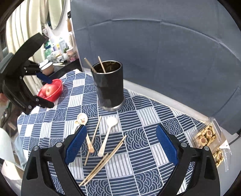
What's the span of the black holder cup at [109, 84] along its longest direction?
0.190 meters.
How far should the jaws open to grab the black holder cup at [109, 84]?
0.094 meters.
